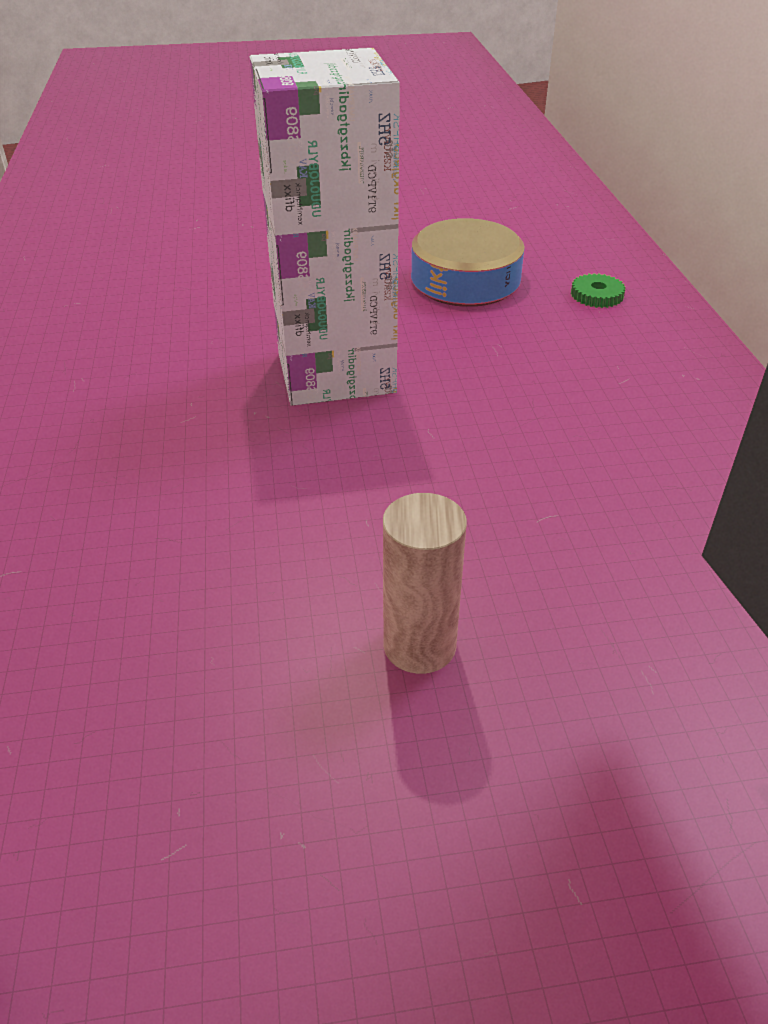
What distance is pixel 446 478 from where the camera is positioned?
0.496 meters

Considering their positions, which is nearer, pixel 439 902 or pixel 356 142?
pixel 439 902

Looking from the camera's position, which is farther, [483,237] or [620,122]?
[620,122]

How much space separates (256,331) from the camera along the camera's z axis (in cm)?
61.8

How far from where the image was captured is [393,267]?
1.641ft

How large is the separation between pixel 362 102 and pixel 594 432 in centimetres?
23.1

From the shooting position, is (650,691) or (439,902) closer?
(439,902)

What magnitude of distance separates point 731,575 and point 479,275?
361 millimetres

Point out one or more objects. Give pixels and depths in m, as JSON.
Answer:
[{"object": "gear", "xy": [598, 290], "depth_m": 0.646}, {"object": "cylinder", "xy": [422, 580], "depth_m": 0.351}]

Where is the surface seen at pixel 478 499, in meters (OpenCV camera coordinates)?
(0.053, -0.007, 0.482)

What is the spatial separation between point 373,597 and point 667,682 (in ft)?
0.469

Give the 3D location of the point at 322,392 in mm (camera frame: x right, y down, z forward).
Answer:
(-39, -76, 547)

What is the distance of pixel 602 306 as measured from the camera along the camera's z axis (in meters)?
0.641

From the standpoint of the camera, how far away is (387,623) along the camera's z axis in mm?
383

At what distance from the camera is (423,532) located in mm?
346

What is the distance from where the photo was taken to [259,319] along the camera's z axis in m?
0.631

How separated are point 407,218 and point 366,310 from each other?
28.5 centimetres

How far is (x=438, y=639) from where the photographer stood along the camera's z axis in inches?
14.90
